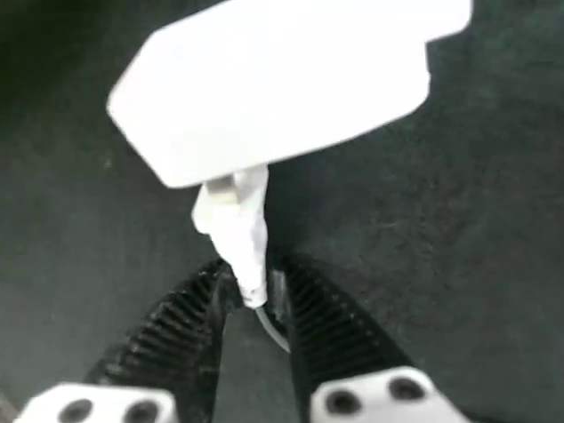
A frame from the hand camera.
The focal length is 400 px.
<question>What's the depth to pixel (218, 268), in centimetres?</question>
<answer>around 11.7 centimetres</answer>
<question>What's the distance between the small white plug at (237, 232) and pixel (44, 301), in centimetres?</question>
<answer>around 10.3 centimetres</answer>
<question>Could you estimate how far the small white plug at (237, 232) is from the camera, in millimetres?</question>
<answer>around 101 millimetres</answer>
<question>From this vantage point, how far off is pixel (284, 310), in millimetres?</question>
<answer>around 111 millimetres</answer>
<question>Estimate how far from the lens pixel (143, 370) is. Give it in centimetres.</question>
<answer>around 8.2 centimetres</answer>
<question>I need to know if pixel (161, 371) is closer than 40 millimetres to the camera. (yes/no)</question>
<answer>no</answer>
